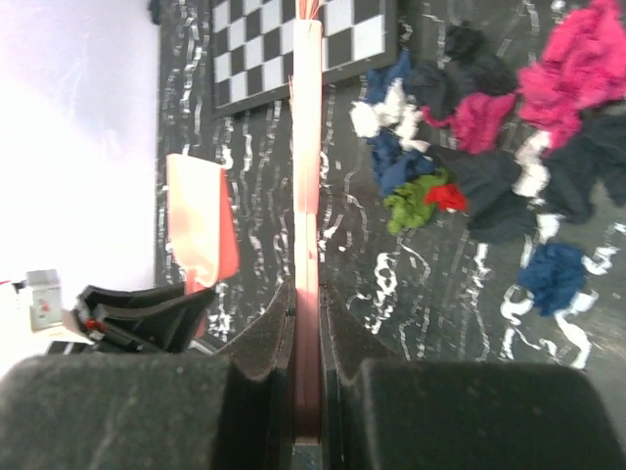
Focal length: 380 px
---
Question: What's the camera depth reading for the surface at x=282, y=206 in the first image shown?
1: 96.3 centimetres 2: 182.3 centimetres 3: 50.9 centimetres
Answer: 3

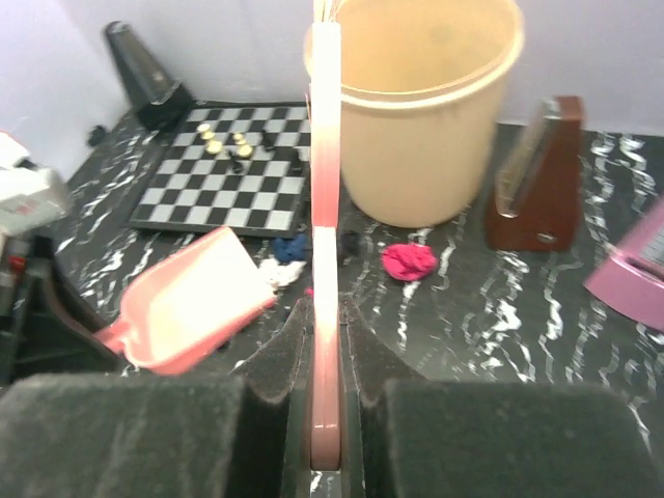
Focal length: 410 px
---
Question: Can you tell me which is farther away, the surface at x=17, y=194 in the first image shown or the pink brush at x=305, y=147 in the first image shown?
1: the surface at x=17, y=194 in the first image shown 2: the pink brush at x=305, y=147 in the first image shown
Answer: 1

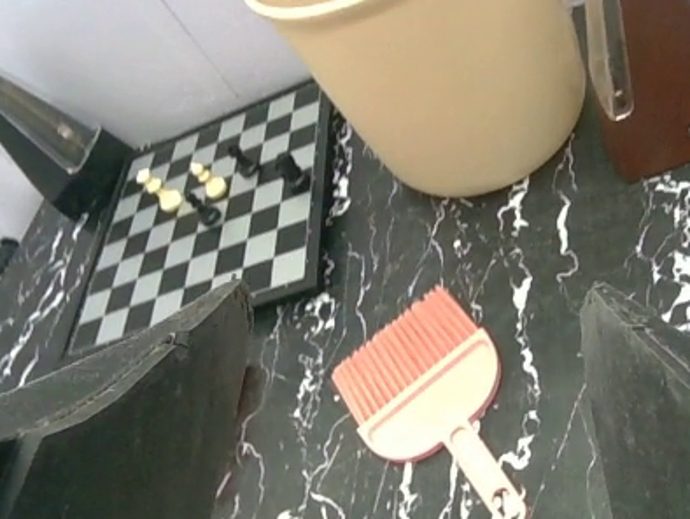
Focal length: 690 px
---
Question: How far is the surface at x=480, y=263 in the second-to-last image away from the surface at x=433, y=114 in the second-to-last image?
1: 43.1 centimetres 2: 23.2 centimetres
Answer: 2

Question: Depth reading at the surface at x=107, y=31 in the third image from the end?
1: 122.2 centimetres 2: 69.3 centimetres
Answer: 2

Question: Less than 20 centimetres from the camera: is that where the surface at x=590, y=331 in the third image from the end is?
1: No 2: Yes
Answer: 1

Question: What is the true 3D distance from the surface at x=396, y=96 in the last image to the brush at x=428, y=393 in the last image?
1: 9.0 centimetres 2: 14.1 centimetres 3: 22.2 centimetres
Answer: 3

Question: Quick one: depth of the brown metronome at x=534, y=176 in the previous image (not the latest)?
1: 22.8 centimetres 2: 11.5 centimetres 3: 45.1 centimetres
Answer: 3

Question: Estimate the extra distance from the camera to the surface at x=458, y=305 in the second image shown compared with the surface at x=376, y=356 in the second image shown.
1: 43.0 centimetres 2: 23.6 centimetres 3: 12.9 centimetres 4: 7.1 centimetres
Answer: 1

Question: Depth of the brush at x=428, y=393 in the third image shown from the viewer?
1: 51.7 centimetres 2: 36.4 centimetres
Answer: 1

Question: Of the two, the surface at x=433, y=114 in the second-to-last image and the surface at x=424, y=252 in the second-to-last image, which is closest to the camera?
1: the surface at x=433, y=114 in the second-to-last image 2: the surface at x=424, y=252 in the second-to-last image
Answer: 1

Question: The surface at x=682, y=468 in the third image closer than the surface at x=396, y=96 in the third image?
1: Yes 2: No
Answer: 1

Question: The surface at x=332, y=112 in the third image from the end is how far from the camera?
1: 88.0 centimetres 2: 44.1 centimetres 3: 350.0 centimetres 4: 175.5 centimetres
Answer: 2

